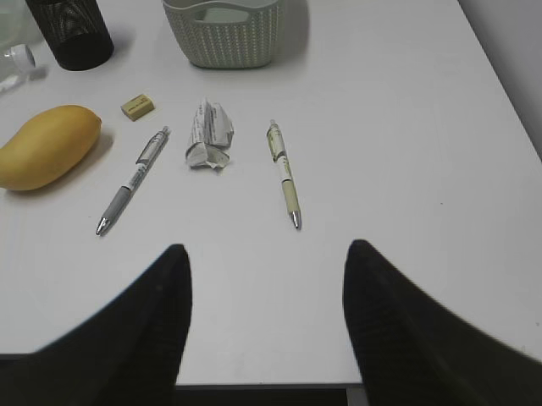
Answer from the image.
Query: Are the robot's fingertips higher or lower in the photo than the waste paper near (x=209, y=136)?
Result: lower
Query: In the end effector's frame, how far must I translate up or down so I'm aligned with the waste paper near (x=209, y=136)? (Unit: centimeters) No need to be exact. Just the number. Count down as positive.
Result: 6
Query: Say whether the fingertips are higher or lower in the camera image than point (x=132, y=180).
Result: lower
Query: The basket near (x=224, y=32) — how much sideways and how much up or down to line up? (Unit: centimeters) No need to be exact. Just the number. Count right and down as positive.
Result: [-4, -4]
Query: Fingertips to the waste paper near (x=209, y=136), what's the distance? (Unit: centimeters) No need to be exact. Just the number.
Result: 33
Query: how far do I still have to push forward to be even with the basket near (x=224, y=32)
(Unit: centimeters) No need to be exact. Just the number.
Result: 42
